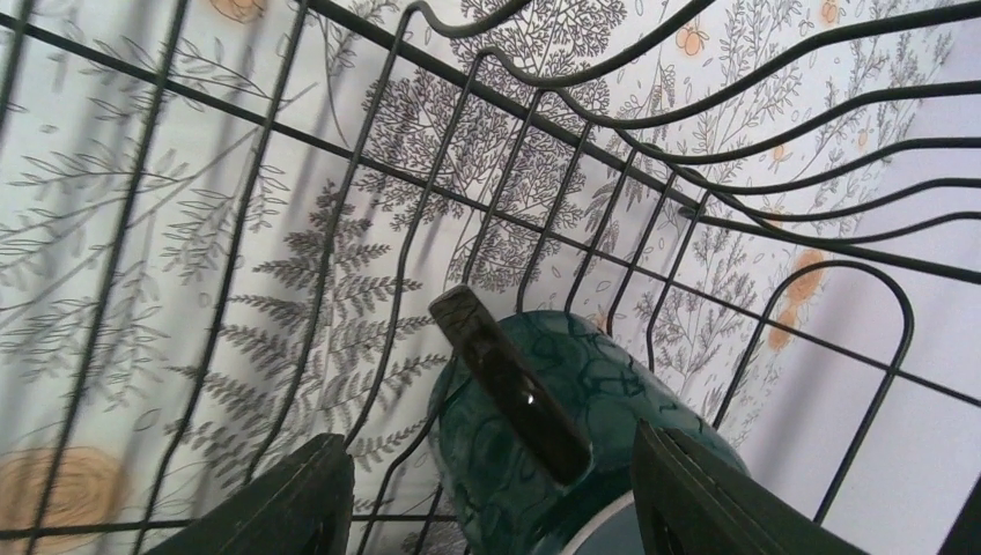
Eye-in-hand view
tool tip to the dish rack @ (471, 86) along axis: 105 mm.
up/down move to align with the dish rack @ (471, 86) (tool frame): Up: 60 mm.
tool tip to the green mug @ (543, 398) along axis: 28 mm.
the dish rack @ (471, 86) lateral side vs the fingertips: Left.
